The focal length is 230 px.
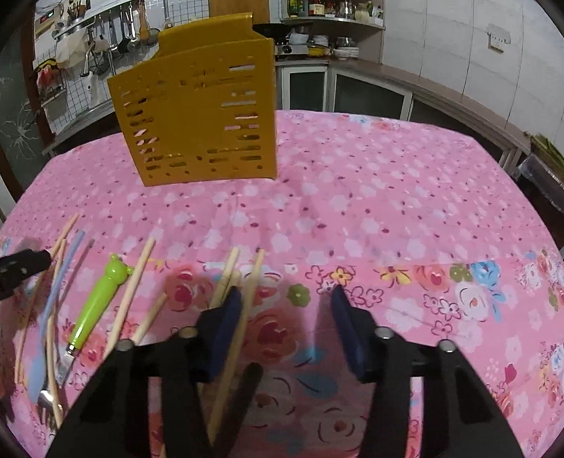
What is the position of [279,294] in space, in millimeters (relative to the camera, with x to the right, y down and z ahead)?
(-1, 40, 133)

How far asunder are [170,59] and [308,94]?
120.1 centimetres

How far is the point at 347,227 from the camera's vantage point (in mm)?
167

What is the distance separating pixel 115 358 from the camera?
0.054 m

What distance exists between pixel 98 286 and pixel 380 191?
0.251m

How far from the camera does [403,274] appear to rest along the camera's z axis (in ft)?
0.451

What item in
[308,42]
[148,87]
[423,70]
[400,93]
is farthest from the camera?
[308,42]

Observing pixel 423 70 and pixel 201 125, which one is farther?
pixel 423 70

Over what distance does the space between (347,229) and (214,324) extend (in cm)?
12.0

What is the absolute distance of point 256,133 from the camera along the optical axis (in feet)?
0.592

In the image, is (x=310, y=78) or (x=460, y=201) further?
(x=310, y=78)

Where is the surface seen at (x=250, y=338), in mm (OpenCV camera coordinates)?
(-18, 61, 115)

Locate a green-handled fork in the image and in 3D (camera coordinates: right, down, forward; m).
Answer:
[97,302], at (-0.133, 0.052, 0.115)

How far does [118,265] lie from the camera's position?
5.29 inches

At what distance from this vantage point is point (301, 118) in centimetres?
30.9

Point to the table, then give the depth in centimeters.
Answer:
(376, 210), 17.8 centimeters

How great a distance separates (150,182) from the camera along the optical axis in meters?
0.211

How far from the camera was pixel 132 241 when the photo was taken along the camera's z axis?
162 millimetres

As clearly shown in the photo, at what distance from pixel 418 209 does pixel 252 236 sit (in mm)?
149
